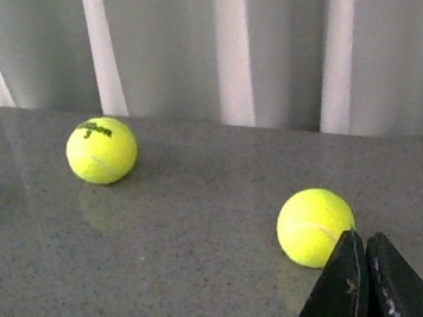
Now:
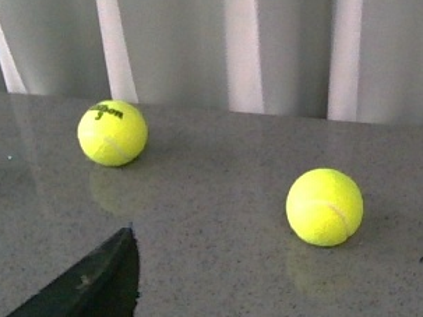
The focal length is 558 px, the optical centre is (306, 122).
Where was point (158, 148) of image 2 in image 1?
[148, 164]
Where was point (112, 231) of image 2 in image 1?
[101, 252]
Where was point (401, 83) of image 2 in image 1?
[393, 94]
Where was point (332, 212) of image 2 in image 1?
[323, 235]
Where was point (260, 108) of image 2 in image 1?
[251, 120]
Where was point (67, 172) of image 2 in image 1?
[56, 190]
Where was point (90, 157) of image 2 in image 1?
[79, 175]
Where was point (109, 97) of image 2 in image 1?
[99, 109]
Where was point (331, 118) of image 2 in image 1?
[324, 130]
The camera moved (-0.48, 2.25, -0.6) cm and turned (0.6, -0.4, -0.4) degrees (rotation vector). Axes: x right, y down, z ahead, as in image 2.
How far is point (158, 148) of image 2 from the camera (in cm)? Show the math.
Same point in image 1: (148, 164)
Lens distortion: small
Corrected for the turn = (148, 164) rotated by (-0.6, 0.4, 0.4) degrees = (152, 169)
Disparity in y = 169 - 148 = 21 px
Pixels from centre = 169 - 122 = 47 px
Depth = (focal length · move down - pixels from centre · move ahead) / disparity = (558 · 2.25 - 47 · (-0.6)) / 21 = (1255.5 - (-28.2)) / 21 = 1283.7 / 21 = 61.1 cm
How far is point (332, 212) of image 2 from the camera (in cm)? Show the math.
Same point in image 1: (323, 235)
Lens distortion: small
Corrected for the turn = (323, 235) rotated by (-0.6, 0.4, 0.4) degrees = (326, 241)
Disparity in y = 241 - 212 = 29 px
Pixels from centre = 241 - 122 = 119 px
Depth = (focal length · move down - pixels from centre · move ahead) / disparity = (558 · 2.25 - 119 · (-0.6)) / 29 = (1255.5 - (-71.4)) / 29 = 1326.9 / 29 = 45.8 cm
